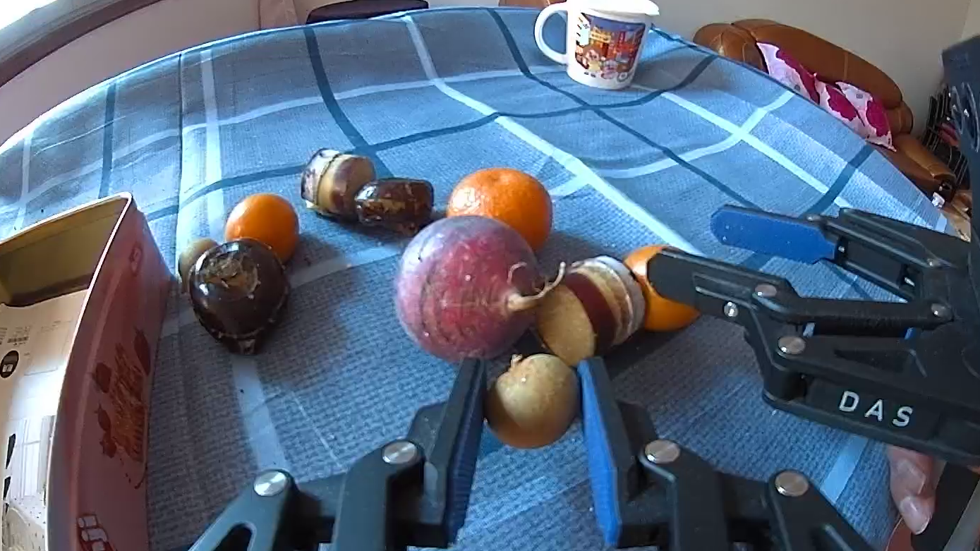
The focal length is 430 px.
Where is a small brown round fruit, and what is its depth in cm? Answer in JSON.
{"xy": [533, 401], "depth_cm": 10.7}
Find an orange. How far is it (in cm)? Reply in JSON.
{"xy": [501, 194], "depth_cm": 18.6}
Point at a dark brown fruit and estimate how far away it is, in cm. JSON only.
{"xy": [239, 283], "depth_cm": 13.6}
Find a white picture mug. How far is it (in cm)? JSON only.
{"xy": [607, 22], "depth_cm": 37.2}
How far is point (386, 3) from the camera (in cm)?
174.5
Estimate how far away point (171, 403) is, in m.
0.116
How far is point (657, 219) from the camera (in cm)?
23.5
